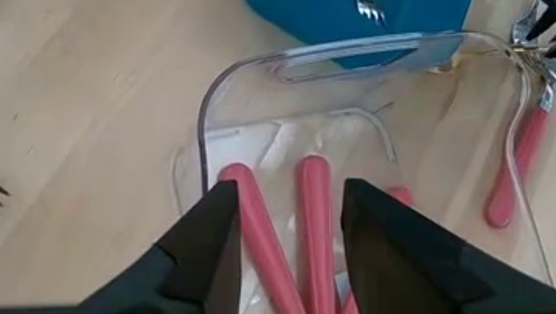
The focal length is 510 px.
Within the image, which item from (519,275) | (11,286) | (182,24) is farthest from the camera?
(182,24)

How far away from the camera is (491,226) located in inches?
14.39

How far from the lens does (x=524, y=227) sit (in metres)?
0.377

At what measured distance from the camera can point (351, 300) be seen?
306mm

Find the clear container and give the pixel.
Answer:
[362, 66]

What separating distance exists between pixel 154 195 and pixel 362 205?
207mm

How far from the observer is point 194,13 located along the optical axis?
0.305 metres

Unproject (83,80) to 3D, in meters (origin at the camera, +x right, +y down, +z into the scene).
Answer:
(-0.110, -0.043, 0.274)

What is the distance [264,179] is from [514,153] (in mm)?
197

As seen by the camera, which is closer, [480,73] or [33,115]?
[33,115]

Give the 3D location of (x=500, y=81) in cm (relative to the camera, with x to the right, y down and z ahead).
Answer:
(16.6, -5.7, 39.1)

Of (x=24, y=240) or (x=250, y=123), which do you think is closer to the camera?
(x=24, y=240)

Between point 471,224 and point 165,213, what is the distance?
210 millimetres

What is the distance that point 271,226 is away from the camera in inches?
11.58

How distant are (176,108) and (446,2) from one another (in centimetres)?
18.3

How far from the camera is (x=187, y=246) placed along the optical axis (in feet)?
0.241

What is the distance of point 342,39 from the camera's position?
0.986 feet

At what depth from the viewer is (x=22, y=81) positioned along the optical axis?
26.1 centimetres
